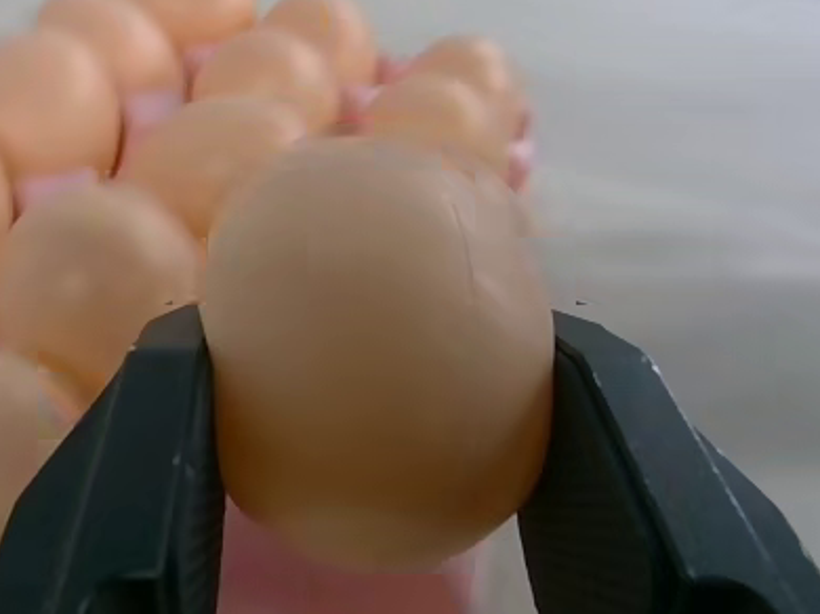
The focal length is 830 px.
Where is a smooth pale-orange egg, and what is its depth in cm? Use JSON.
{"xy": [375, 308], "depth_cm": 7.7}
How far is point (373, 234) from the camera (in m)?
0.079
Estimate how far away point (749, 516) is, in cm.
6.5
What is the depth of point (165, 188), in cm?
17.2
